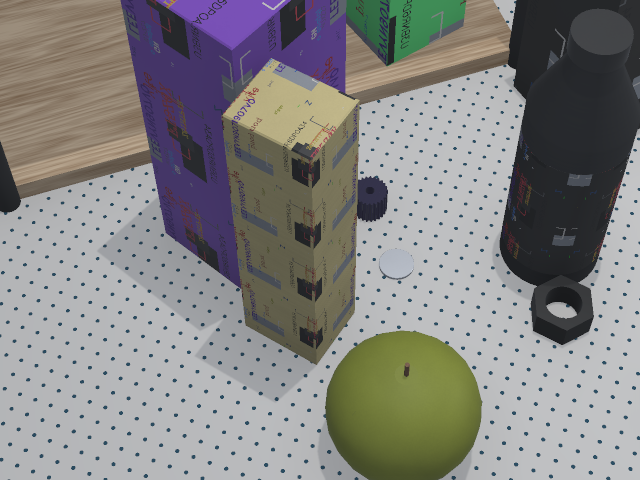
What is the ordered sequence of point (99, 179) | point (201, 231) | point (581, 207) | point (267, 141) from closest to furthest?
point (267, 141)
point (581, 207)
point (201, 231)
point (99, 179)

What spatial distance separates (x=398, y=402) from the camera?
637 millimetres

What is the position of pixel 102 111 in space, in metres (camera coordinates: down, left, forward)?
(-0.081, 0.138, 0.819)

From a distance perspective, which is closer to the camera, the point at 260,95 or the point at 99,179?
the point at 260,95

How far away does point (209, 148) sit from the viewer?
2.165 ft

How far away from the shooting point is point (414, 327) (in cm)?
74.4

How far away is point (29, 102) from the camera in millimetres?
823

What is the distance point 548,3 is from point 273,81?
0.234 m

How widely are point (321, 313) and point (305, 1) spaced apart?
175 millimetres

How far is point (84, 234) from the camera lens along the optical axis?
78.3cm

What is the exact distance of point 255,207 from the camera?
0.634 m

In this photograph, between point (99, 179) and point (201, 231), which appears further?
point (99, 179)

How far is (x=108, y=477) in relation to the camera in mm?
695

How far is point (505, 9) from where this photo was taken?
0.883 metres

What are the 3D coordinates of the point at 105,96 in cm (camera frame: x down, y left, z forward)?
(-9.2, 13.7, 82.5)

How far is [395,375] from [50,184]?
10.80 inches

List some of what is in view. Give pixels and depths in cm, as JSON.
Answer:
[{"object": "gear", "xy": [371, 199], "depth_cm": 77.3}, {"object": "nut", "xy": [568, 296], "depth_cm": 74.5}]

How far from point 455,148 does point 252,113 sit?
257mm
